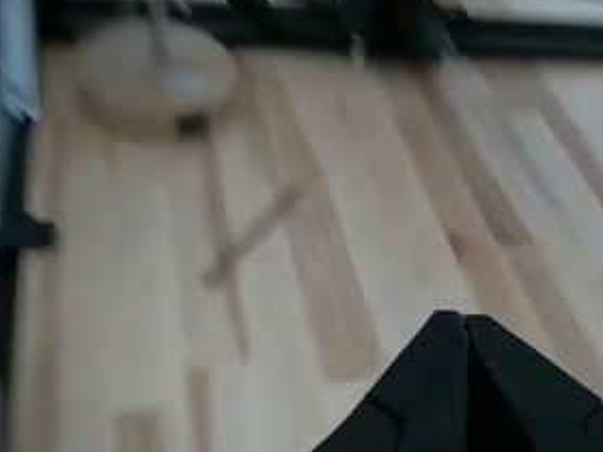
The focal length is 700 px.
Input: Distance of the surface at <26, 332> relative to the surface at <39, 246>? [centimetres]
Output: 7.1 cm.
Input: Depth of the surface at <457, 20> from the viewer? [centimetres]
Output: 82.1 cm.
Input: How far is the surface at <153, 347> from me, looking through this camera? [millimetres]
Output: 475 mm.
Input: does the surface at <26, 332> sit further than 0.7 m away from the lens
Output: No.
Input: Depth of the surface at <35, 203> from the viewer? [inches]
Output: 21.7 in.
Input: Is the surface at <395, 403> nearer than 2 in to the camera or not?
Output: No.
